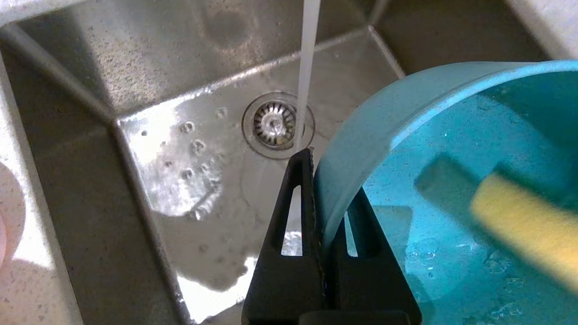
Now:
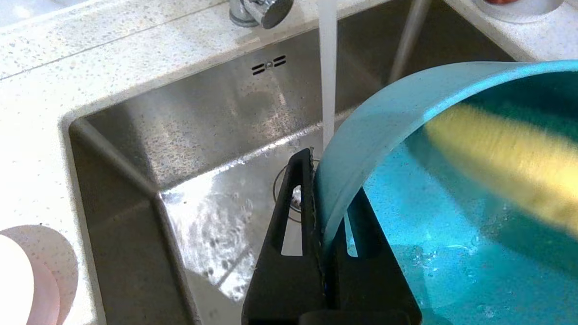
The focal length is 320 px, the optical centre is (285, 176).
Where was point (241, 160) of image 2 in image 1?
[209, 89]
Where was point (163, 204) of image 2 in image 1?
[122, 132]
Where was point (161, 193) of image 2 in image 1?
[120, 120]
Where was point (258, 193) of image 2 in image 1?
[227, 127]
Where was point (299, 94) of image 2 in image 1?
[275, 19]
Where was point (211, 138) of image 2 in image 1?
[175, 62]
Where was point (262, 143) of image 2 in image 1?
[231, 71]
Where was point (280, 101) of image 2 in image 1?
[253, 25]
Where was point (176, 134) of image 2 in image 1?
[134, 53]
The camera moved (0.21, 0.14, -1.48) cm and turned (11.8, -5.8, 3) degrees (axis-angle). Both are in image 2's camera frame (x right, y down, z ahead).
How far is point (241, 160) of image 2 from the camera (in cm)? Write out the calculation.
Match in image 1: (209, 89)
Lens distortion: small
Corrected for the turn = (209, 89) rotated by (-11.8, 5.8, -3) degrees = (242, 161)
Disparity in x = 242 - 241 = 1 px, too small to triangulate
Estimated depth ≈ 55.7 cm
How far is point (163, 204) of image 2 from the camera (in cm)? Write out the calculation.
Match in image 1: (122, 132)
Lens distortion: small
Corrected for the turn = (122, 132) rotated by (-11.8, 5.8, -3) degrees = (161, 206)
Disparity in x = 161 - 163 = -2 px, too small to triangulate
Estimated depth ≈ 52.9 cm
